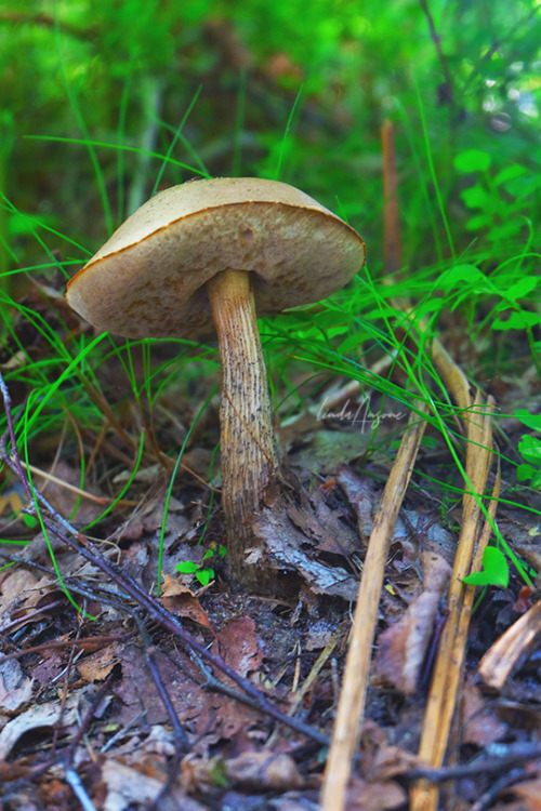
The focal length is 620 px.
The mushroom stem has a width of 1.7 centimetres.
To fit around the bolete mushroom seen at [222, 294], the fingers should spread 9.5 centimetres.
The longest side of the mushroom stem is approximately 9.9 centimetres.
